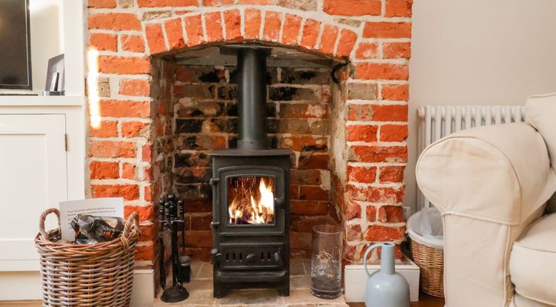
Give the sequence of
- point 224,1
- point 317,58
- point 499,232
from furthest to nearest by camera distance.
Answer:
point 317,58, point 224,1, point 499,232

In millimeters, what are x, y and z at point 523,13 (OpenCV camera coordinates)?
(1460, -832, 2418)

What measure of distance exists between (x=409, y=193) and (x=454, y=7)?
113 cm

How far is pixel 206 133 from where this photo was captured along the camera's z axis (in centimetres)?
240

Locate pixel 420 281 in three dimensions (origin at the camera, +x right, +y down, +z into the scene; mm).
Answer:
(700, 625, 2009)

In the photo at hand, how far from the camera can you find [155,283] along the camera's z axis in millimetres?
1977

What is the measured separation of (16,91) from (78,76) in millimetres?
540

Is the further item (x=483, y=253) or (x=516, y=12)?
(x=516, y=12)

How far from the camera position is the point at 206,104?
2397 millimetres

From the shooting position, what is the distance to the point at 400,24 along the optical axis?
6.07 ft

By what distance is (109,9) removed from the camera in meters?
1.83

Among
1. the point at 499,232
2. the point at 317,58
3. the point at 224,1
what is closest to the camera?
the point at 499,232

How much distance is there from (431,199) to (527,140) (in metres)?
0.43

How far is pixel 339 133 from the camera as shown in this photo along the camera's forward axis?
2.11 meters

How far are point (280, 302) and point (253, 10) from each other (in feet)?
4.33

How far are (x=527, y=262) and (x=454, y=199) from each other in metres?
0.29

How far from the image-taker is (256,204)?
6.52 ft

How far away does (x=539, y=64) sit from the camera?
2.46 m

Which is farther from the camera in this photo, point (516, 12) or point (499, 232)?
point (516, 12)

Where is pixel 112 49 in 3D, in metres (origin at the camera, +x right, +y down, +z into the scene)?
(-0.73, -0.46, 1.83)

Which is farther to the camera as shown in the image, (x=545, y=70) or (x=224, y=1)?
(x=545, y=70)

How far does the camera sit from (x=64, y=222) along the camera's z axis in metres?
1.67

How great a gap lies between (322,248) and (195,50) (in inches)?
46.8
